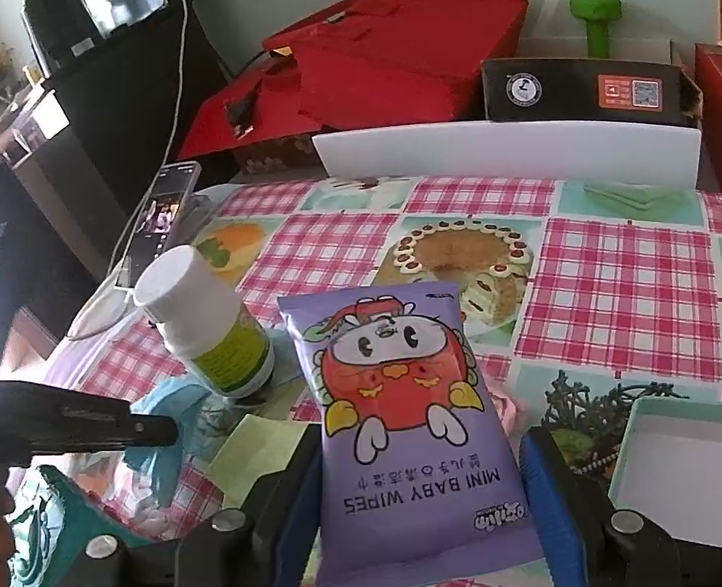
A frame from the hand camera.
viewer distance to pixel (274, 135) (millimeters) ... 564
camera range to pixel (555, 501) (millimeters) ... 78
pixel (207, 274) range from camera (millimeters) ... 264
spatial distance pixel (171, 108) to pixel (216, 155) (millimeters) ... 122
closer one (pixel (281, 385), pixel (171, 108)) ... pixel (281, 385)
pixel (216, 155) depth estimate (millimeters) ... 754
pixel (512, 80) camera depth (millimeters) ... 353
